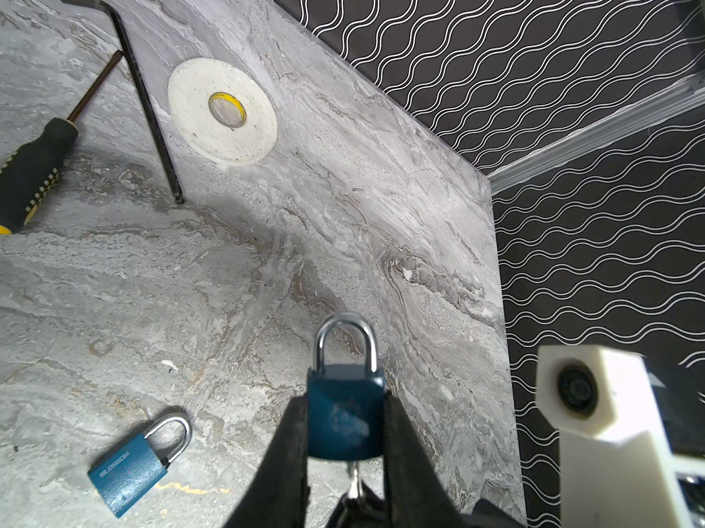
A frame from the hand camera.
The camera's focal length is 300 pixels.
ok so the black-and-yellow screwdriver @ (x=23, y=179) and the blue padlock @ (x=344, y=388), which one is further away from the camera in this shot
black-and-yellow screwdriver

the depth at the small silver key @ (x=353, y=480)? I need it in mm. Just the number.
65

Which has more distance from the camera: the surface at (x=554, y=177) or the black hex key @ (x=146, y=104)?
surface at (x=554, y=177)

